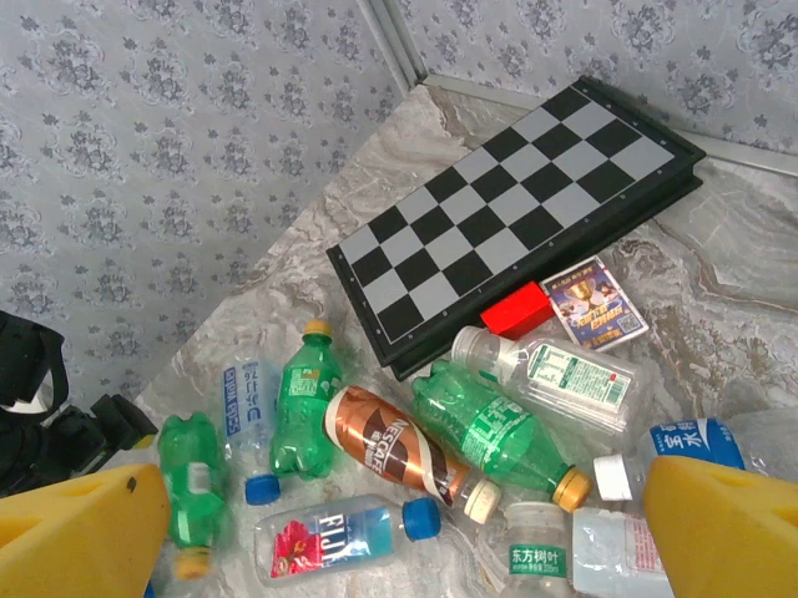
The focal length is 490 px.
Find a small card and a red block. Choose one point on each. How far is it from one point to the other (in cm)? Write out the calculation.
Small card: pixel (600, 318), depth ≈ 42.6 cm
Red block: pixel (521, 310), depth ≈ 44.8 cm
Offset across the image ≈ 6.4 cm
Depth offset = 44.8 - 42.6 = 2.2 cm
Straight-line distance = √(offset across the image² + depth offset²) = √(6.4² + 2.2²) = 6.8 cm
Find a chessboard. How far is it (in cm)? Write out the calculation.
Pixel: (582, 168)
Edge pixels: (358, 315), (655, 122)
Apparent size = √((655 - 358)² + (315 - 122)²) = 354 px
Physical size ≈ 35.3 cm
Distance from the camera = focal length × physical size / apparent size = 490 × 35.3 / 354 = 48.9 cm
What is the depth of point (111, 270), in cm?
61.1
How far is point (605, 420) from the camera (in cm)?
35.1
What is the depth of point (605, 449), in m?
0.367
